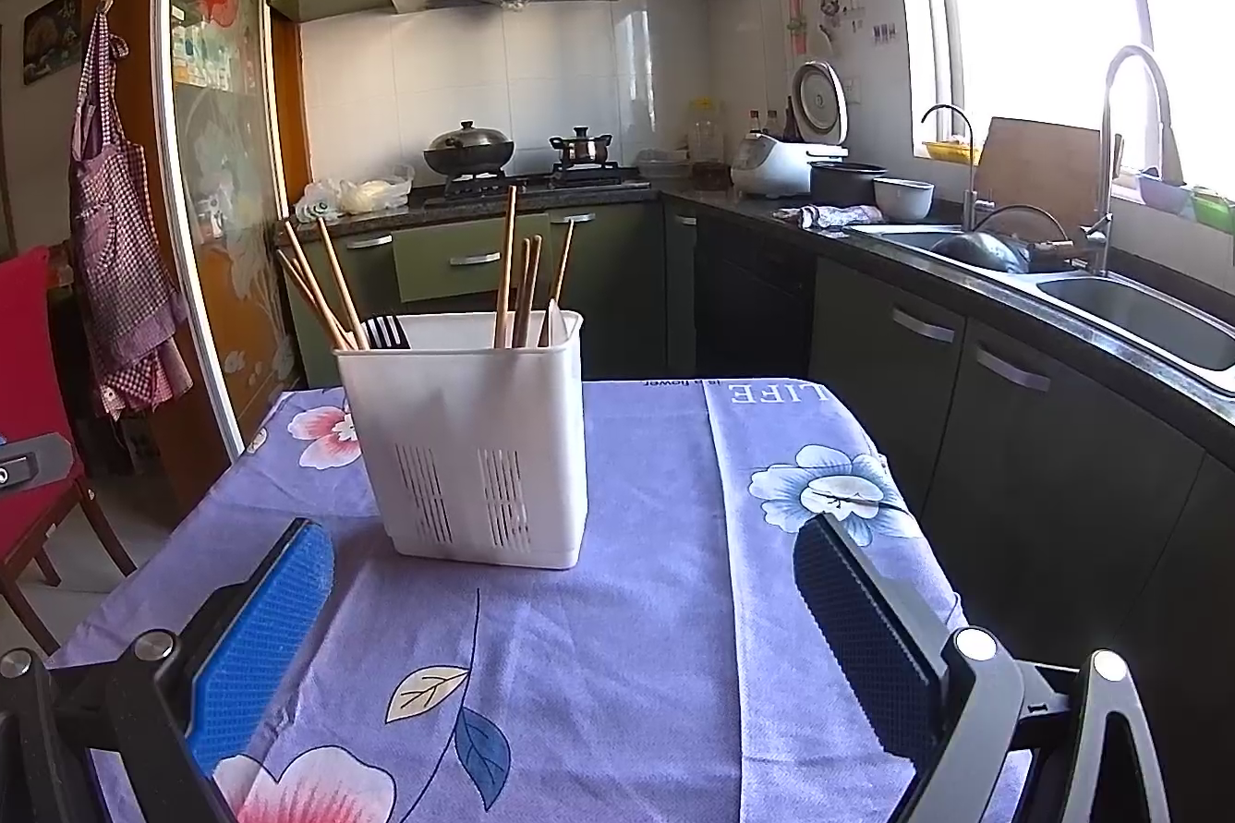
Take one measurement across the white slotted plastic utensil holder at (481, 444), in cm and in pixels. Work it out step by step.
Actual size: about 16.5 cm
Edges: (456, 313), (465, 561)
Apparent size = sqrt((465 - 456)^2 + (561 - 313)^2) = 248 px
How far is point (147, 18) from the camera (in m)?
0.869
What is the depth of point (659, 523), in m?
0.397
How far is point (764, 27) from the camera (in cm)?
176.7
